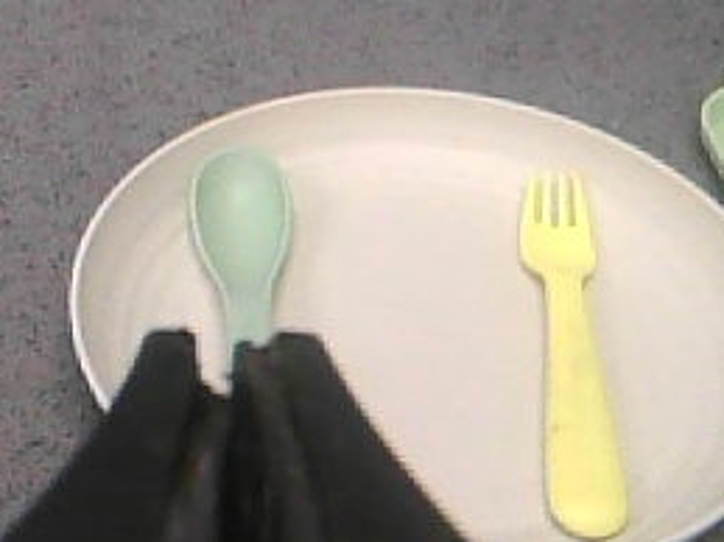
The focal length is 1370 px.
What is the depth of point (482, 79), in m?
0.589
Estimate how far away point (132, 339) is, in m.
0.432
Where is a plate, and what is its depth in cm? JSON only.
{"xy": [406, 277], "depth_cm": 47.4}
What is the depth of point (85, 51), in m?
0.603
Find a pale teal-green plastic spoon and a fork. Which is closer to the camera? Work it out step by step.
Pale teal-green plastic spoon: at (239, 199), depth ≈ 47.8 cm
Fork: at (588, 484), depth ≈ 38.6 cm
Depths: 38.6 < 47.8
Closer to the camera: fork
